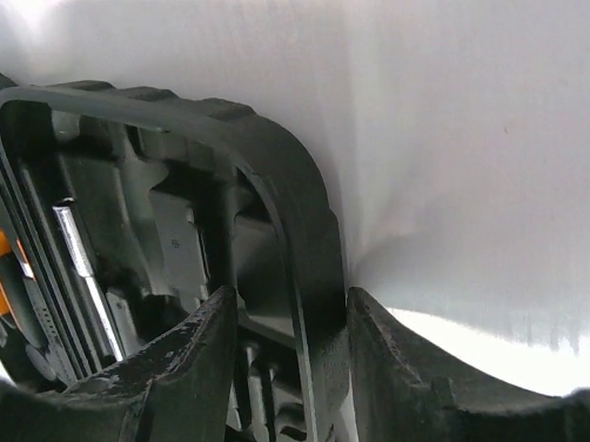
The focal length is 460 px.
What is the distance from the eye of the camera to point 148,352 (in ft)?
0.30

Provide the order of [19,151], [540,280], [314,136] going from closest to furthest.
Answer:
1. [540,280]
2. [314,136]
3. [19,151]

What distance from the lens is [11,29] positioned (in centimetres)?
21.2

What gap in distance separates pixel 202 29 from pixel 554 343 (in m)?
0.14

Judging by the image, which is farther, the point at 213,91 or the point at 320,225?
the point at 213,91

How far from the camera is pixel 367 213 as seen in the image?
14.0cm

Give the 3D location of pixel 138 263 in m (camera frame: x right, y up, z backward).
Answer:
(-0.065, -0.018, -0.191)

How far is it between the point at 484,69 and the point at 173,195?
9.4 cm

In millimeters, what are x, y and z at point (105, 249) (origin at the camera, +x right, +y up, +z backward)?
(-82, -12, -198)

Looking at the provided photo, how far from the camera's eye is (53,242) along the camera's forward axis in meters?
0.20

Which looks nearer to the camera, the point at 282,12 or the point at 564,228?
the point at 564,228

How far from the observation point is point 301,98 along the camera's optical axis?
0.14 metres

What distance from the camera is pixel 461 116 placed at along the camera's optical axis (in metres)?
0.11

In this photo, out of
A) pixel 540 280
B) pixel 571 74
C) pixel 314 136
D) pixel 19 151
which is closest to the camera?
pixel 571 74

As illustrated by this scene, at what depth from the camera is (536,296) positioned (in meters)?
0.12

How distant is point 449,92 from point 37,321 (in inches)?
10.80

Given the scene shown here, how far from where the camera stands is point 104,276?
0.669 ft

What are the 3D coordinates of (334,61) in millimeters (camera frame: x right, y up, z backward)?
(11, 43, -126)

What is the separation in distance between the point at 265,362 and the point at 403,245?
6.2 cm

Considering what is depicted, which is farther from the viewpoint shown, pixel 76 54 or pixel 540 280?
pixel 76 54

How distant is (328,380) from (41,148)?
0.15 meters

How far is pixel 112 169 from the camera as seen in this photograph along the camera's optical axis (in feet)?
0.56

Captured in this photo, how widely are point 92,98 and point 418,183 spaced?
10.5 cm
